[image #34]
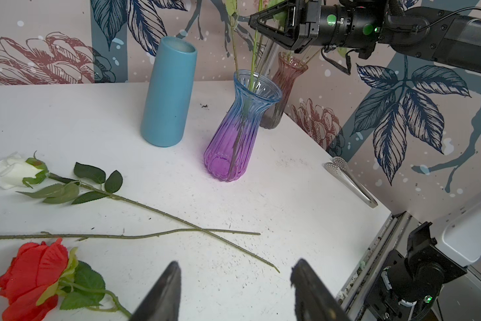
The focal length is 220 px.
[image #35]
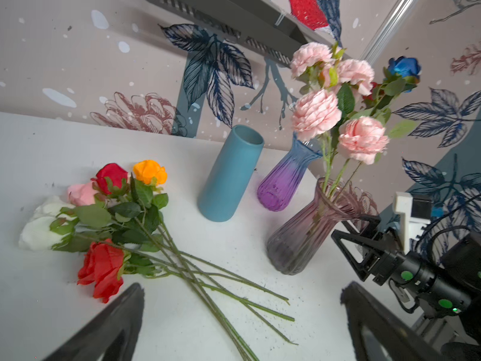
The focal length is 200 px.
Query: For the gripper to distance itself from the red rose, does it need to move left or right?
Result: right
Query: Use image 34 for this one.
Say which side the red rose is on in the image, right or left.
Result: left
